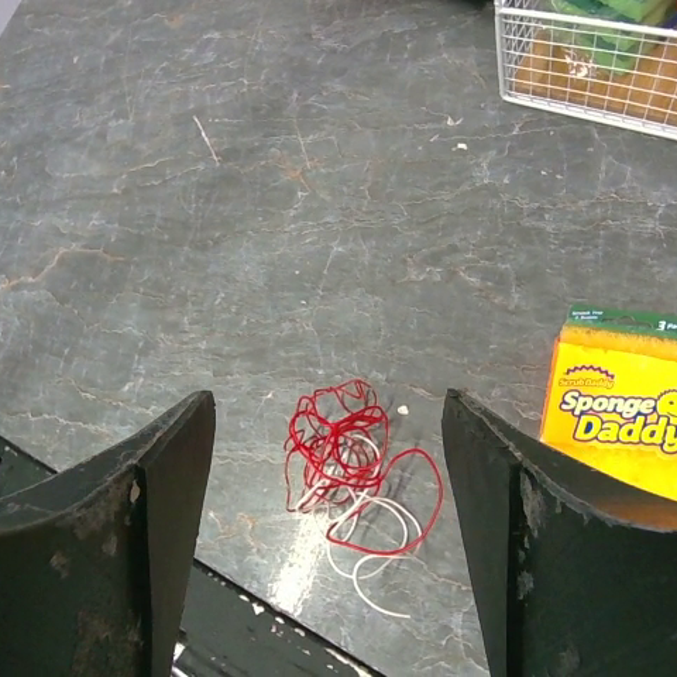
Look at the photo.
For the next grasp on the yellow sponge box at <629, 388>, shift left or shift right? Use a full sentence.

Relative to the gripper, the yellow sponge box at <629, 388> is on the right.

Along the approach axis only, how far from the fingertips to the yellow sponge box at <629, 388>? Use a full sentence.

The along-axis distance from the fingertips to the yellow sponge box at <629, 388> works out to 67 millimeters.

